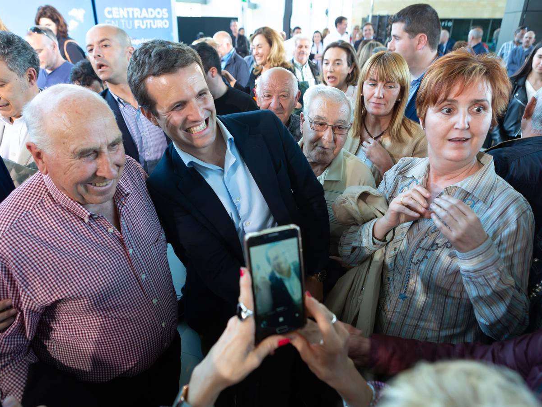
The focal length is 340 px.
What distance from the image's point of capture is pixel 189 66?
1.59m

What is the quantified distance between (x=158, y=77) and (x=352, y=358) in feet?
4.89

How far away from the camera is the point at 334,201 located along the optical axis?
7.02ft

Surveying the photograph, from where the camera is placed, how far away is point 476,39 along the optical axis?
954 centimetres

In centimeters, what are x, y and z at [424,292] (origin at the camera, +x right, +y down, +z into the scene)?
(69, 40, 155)

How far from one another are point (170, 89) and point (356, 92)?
185 centimetres

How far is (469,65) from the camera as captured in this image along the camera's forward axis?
146cm

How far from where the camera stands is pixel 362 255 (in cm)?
175

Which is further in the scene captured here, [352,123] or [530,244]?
[352,123]

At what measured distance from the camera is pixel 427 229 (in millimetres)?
1559

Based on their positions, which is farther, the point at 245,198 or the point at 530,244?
the point at 245,198

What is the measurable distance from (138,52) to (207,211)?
0.82 m

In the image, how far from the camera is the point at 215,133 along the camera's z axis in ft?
5.63

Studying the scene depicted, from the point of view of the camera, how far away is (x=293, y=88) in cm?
315

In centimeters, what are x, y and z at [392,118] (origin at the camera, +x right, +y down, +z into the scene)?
(98, -69, 276)

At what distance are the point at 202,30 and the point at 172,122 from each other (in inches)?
388

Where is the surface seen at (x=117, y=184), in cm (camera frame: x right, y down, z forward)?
(-72, -9, 156)

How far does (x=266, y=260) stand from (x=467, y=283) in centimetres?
95

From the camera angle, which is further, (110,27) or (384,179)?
(110,27)

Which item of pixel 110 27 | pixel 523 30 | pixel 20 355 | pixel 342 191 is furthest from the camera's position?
pixel 523 30

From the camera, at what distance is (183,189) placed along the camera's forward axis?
1606 mm

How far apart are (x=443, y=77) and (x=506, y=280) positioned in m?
0.86

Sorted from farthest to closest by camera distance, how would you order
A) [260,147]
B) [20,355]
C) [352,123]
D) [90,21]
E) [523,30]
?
[523,30], [90,21], [352,123], [260,147], [20,355]
